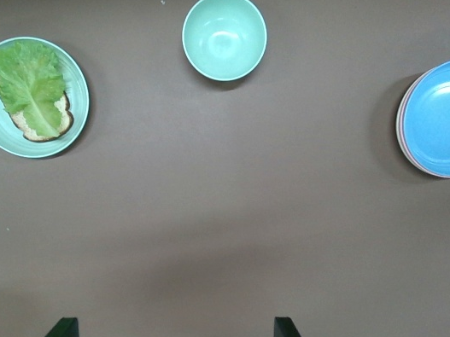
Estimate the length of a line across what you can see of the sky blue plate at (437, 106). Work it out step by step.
Physical span ≈ 18.2 cm
Edge pixels: (436, 67), (436, 174)
Apparent span = 174 - 67 = 107 px
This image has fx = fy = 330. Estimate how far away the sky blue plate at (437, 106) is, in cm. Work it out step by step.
Distance from the camera = focal length · physical span / apparent span = 330 · 18.2 / 107 = 56.1 cm
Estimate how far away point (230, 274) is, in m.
0.63
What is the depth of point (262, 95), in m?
0.58
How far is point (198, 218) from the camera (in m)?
0.61
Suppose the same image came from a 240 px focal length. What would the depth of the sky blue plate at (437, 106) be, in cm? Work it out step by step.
Distance from the camera = focal length · physical span / apparent span = 240 · 18.2 / 107 = 40.8 cm
